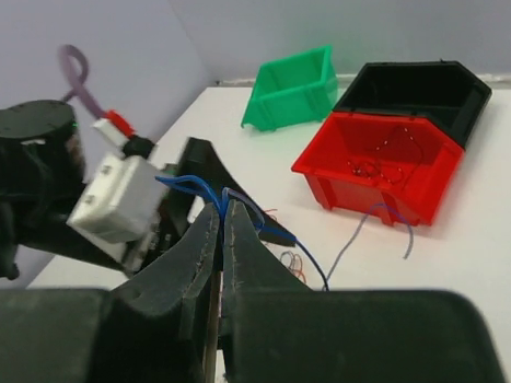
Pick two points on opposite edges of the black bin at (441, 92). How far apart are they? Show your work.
True size ≈ 18.0 cm
Opposite edges: (357, 75), (481, 110)
Size in the image = √((481 − 357)² + (110 − 75)²) = 129 px
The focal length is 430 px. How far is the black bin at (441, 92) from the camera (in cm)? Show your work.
Distance from the camera = focal length × true size ÷ size in the image = 430 × 18.0 ÷ 129 = 60.0 cm
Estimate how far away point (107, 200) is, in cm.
22.8
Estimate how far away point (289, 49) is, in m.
0.878
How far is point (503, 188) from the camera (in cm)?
50.8
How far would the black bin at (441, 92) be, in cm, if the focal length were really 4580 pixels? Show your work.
Distance from the camera = focal length × true size ÷ size in the image = 4580 × 18.0 ÷ 129 = 639.1 cm
